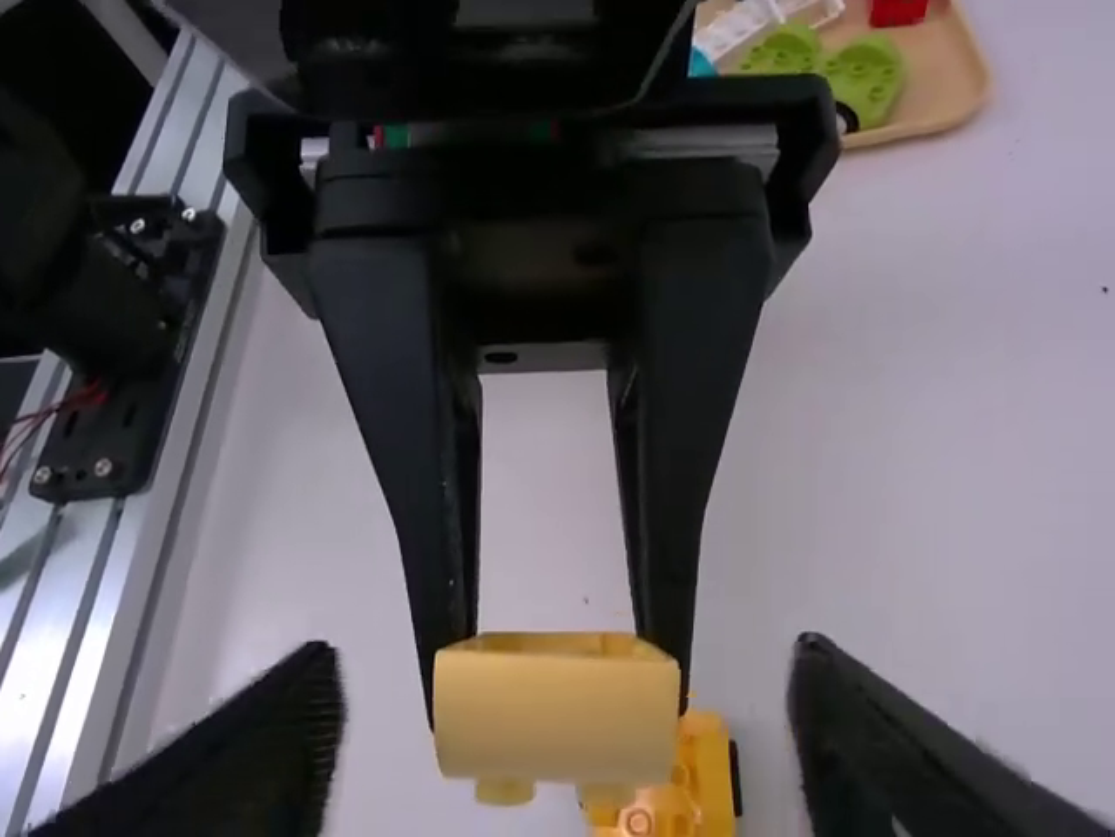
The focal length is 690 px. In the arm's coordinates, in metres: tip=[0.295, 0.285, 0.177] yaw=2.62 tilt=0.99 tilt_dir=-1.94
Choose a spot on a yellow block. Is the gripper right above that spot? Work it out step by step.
Yellow block: at (558, 722)
Going straight down, the gripper lands at: (564, 677)
Gap right in the image: about 0.000 m
Gap up in the image: about -0.006 m
Image right, in the arm's axes = (cos(yaw), sin(yaw)) = (cos(2.62), sin(2.62)) = (-0.867, 0.498)
Image up, in the arm's axes = (-sin(yaw), cos(yaw)) = (-0.498, -0.867)
Move = gap right * image right + gap up * image up = 0.000 * (-0.867, 0.498) + (-0.006) * (-0.498, -0.867) = (0.003, 0.005) m
Target = tip + move = (0.295, 0.285) + (0.003, 0.005) = (0.298, 0.290) m
Length of the move = sqrt(0.003^2 + 0.005^2) = 0.006 m
Lined up (within 0.02 m)? 0.006 < 0.02, so yes
